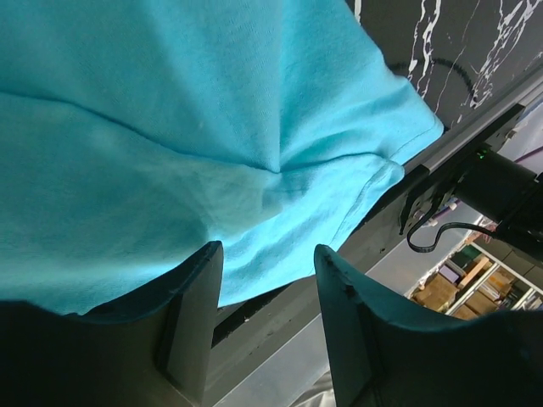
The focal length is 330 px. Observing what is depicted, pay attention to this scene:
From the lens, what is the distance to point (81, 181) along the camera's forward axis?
10.1 centimetres

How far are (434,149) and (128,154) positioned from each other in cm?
28.9

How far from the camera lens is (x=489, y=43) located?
240mm

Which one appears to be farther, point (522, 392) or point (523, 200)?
point (523, 200)

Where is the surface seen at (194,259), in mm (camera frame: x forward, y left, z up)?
(115, 27, -18)

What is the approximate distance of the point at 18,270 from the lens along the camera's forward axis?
10.3cm

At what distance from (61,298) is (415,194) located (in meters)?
0.303

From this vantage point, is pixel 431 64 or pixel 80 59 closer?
pixel 80 59

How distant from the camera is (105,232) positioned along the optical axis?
0.378 feet

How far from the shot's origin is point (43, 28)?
0.244 feet

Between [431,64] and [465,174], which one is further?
[465,174]

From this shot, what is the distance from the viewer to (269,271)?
20.8 cm

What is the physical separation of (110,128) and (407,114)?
0.528 ft

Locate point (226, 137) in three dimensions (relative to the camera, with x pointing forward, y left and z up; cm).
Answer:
(12.2, 1.7, 2.5)

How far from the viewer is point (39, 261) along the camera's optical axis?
10.6 cm

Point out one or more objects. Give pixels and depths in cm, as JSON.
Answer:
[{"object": "turquoise t-shirt", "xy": [170, 126], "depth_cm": 10.8}]

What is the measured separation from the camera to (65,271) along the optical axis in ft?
0.373
